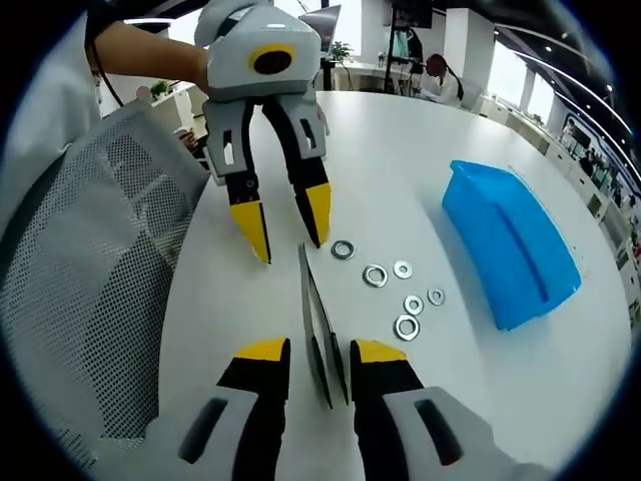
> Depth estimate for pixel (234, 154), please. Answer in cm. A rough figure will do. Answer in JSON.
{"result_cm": 12}
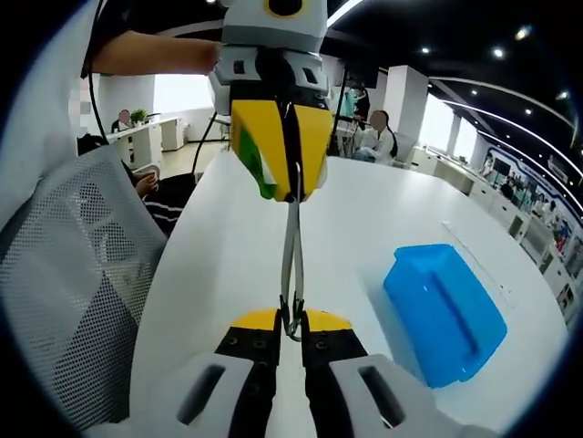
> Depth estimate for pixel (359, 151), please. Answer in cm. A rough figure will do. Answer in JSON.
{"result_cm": 203}
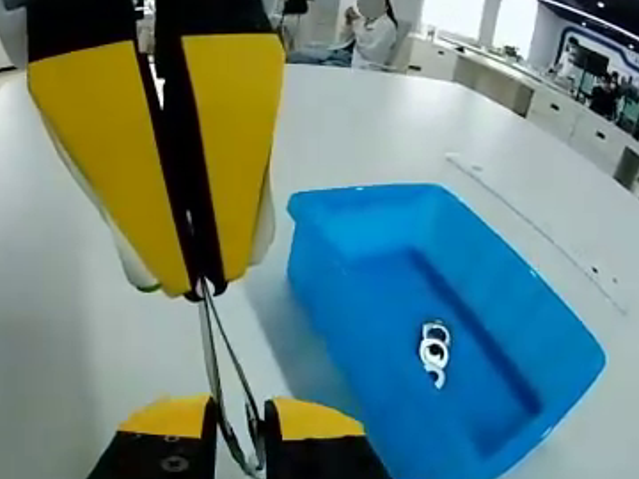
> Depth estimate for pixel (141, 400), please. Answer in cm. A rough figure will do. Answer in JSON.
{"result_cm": 14}
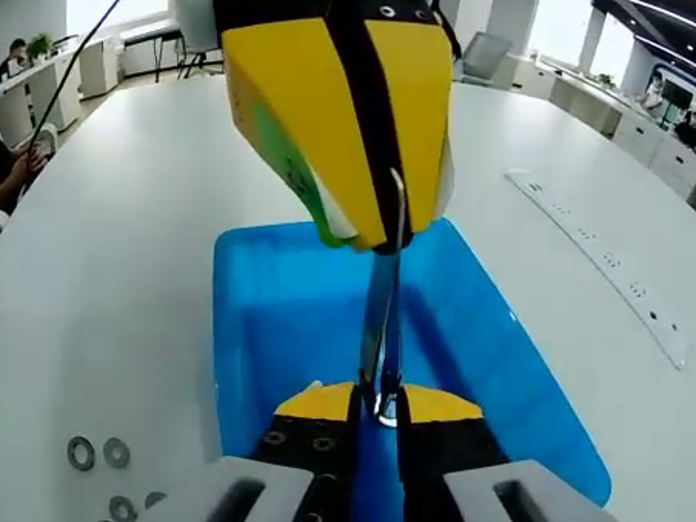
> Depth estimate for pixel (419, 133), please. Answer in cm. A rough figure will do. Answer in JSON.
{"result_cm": 6}
